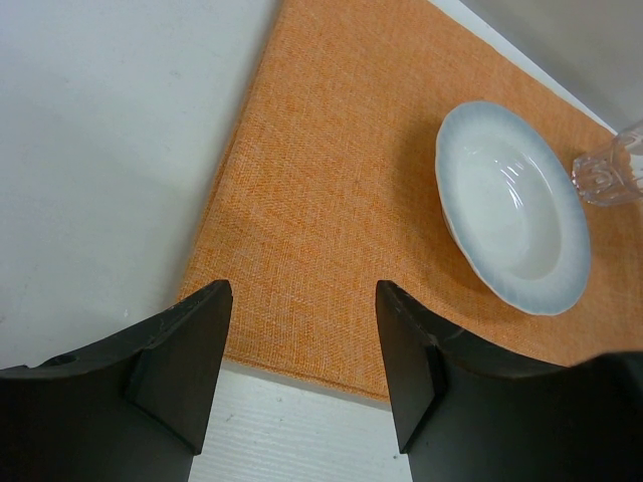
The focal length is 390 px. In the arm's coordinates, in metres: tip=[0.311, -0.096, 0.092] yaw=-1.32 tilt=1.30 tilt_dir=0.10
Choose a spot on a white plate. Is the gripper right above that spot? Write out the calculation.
White plate: at (514, 216)
Going straight down, the gripper lands at: (252, 320)
Offset right in the picture: about 0.240 m
Offset up in the picture: about 0.115 m
Picture right, in the arm's axes = (cos(yaw), sin(yaw)) = (cos(-1.32), sin(-1.32)) = (0.248, -0.969)
Picture up, in the arm's axes = (-sin(yaw), cos(yaw)) = (0.969, 0.248)
Move = offset right * picture right + offset up * picture up = 0.240 * (0.248, -0.969) + 0.115 * (0.969, 0.248) = (0.171, -0.204) m
Target = tip + move = (0.311, -0.096) + (0.171, -0.204) = (0.482, -0.300) m
Distance to move = sqrt(0.171^2 + (-0.204)^2) = 0.266 m
Lined up (within 0.02 m)? 0.266 >= 0.02, so no
